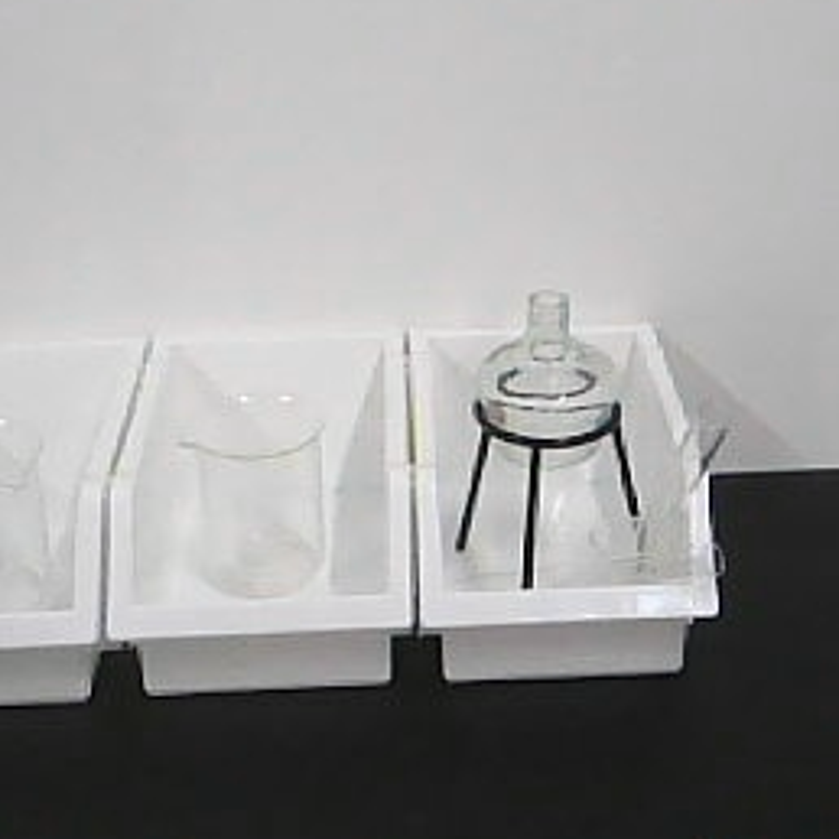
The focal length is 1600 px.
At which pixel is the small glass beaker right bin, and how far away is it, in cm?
(678, 499), 83.8 cm
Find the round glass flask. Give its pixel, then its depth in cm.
(531, 385), 88.8 cm
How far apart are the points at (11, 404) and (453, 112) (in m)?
0.326
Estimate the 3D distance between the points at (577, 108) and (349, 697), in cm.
36.9
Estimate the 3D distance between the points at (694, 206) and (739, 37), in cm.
10.7
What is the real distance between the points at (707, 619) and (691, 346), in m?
0.247
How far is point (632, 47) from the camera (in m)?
0.941
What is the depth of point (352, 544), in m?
0.972
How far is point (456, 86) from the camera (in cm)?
94.3
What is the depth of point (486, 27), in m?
0.933
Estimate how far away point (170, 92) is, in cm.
92.8
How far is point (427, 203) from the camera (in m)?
0.973
